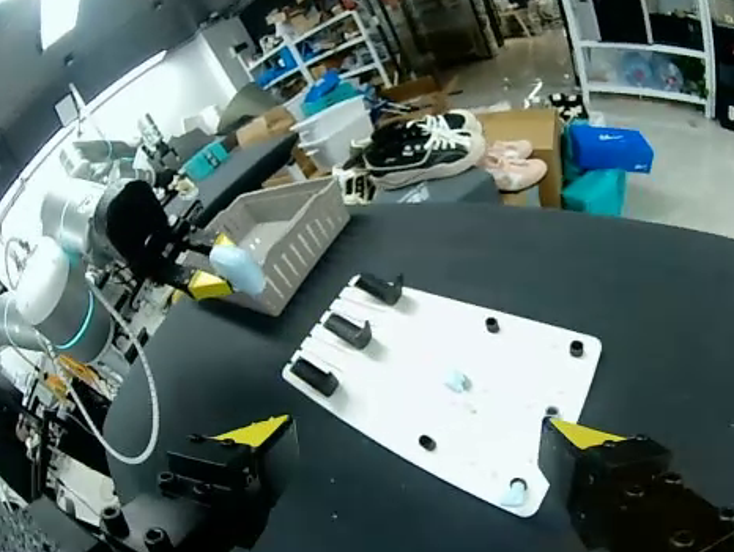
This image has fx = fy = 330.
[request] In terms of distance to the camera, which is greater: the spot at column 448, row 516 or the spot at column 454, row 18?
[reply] spot at column 454, row 18
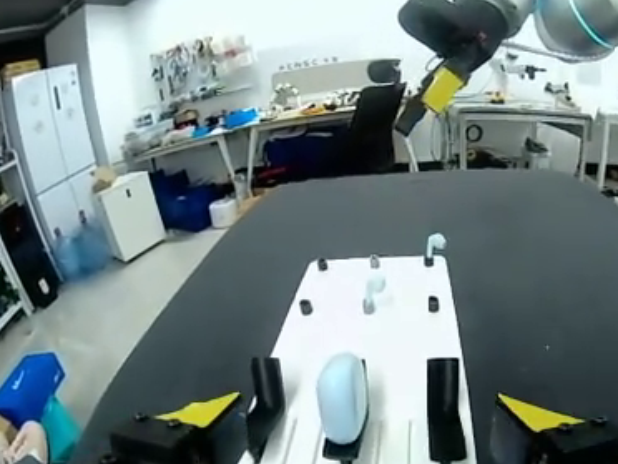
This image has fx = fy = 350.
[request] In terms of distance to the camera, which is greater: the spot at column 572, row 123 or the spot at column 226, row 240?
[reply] spot at column 572, row 123
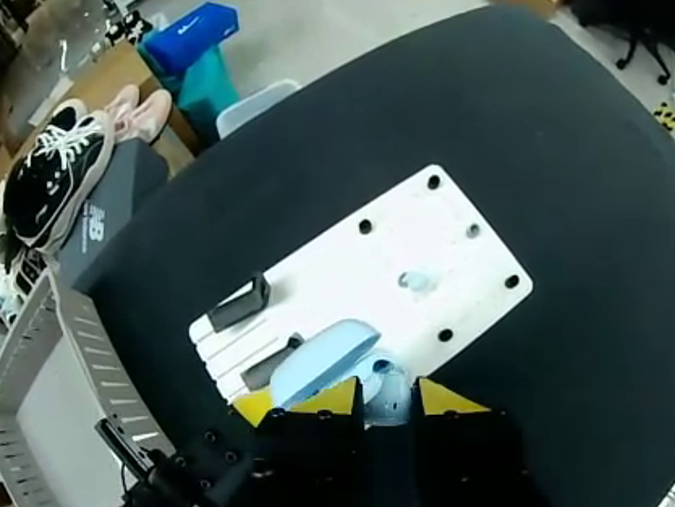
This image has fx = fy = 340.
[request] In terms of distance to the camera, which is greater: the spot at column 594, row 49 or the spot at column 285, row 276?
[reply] spot at column 594, row 49
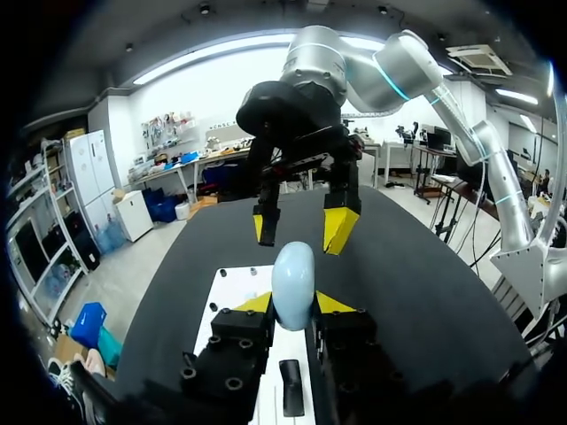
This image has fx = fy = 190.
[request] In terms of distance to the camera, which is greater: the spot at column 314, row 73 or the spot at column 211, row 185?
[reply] spot at column 211, row 185
